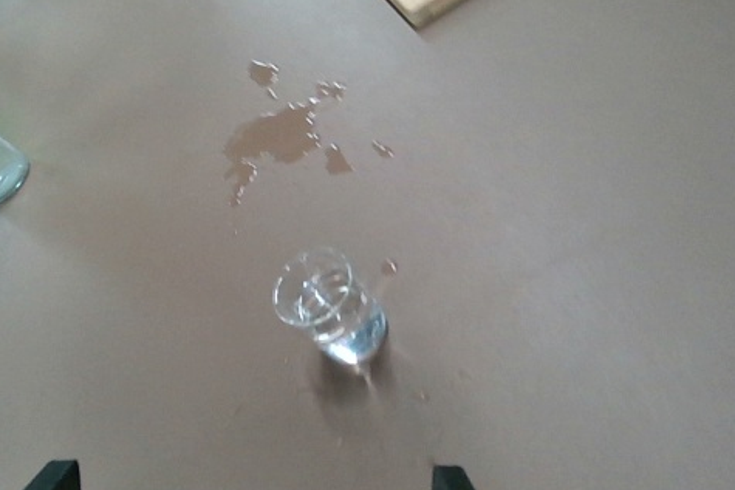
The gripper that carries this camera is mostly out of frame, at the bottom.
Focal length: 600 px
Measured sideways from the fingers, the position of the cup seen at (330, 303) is 32 millimetres right.
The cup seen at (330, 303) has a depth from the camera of 385 millimetres.
